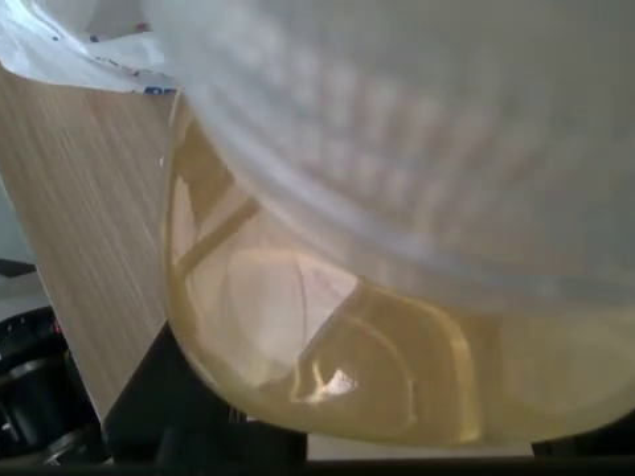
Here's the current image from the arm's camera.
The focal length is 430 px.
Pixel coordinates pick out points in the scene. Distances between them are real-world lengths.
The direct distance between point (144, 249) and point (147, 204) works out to 0.038m.
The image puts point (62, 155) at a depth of 0.351m.
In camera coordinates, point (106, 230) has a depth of 0.334m.
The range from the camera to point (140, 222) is 0.342m.
